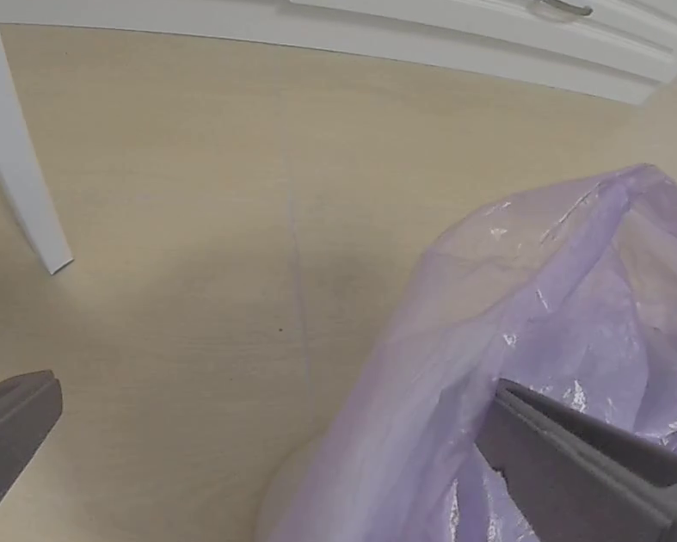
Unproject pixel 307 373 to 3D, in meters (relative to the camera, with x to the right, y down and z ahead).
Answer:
(-0.025, 0.089, 0.392)

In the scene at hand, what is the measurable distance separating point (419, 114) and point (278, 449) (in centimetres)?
44.9

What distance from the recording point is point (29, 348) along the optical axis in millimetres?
316

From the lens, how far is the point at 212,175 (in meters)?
0.441

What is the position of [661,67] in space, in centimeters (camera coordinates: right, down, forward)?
(63.3, -34.2, 70.5)

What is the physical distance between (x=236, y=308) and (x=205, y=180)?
14.0 centimetres

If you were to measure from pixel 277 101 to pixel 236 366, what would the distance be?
12.59 inches

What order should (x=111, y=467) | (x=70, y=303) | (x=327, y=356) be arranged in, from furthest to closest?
(x=327, y=356)
(x=70, y=303)
(x=111, y=467)

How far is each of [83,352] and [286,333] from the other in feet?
0.570

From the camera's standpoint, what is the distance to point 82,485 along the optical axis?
29.4cm

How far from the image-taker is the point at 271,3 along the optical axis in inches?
19.26

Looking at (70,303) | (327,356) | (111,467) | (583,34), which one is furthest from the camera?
(583,34)

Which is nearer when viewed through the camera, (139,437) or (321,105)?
(139,437)

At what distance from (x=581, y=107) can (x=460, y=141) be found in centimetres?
33.6

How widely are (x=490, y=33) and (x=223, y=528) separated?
670 mm

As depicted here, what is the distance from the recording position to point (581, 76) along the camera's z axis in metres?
0.707

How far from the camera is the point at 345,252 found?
17.96 inches

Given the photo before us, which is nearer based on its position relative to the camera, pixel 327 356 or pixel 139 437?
pixel 139 437

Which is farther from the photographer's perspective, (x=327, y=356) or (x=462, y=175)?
(x=462, y=175)

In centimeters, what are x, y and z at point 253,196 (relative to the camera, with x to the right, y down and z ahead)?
(-8.7, -7.5, 44.8)

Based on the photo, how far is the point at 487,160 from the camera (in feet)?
1.931

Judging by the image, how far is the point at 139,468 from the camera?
0.316 metres

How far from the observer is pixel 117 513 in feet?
0.973
